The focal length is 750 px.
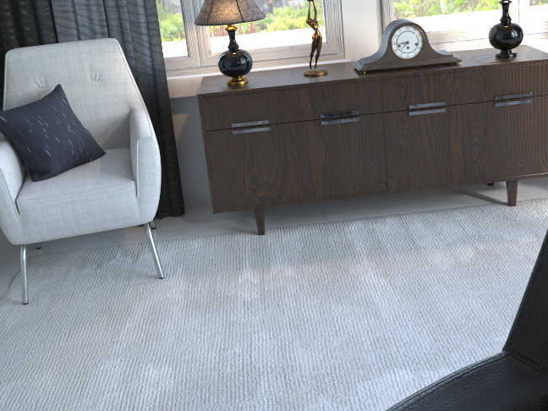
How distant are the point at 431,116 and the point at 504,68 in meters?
0.33

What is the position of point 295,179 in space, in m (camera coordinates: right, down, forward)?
(0.09, -0.10, 2.94)

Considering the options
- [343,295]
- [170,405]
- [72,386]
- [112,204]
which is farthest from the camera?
[112,204]

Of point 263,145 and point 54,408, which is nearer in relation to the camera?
point 54,408

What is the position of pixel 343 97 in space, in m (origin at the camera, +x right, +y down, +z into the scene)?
(0.27, -0.41, 2.83)

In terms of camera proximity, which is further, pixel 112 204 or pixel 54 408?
pixel 112 204

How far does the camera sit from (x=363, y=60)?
2.94 m

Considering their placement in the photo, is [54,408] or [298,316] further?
[298,316]

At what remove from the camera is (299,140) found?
9.48 feet

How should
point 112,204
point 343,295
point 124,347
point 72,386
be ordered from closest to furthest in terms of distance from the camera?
point 72,386, point 124,347, point 343,295, point 112,204

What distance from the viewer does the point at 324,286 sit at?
2.56 metres

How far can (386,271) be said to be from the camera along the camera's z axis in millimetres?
2621

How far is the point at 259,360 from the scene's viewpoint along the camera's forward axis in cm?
215

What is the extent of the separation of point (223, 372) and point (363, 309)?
510 mm

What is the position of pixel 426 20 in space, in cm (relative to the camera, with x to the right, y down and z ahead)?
(68, -82, 325)

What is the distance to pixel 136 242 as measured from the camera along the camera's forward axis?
124 inches

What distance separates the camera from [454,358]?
6.70 feet

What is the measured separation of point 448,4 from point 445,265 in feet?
4.16

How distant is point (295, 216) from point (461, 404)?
6.72 ft

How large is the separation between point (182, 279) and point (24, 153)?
72 centimetres

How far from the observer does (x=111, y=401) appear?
6.76ft

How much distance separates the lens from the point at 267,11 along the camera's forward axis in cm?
322

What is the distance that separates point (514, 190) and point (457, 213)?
0.25 meters
